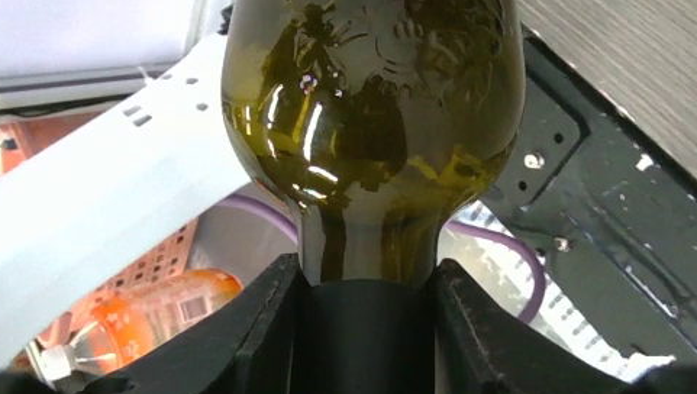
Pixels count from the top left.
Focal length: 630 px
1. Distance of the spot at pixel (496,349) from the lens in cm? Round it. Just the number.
9
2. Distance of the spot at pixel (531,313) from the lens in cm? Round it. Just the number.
40
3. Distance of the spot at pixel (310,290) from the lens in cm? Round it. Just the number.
13
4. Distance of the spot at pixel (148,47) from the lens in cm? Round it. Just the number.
66
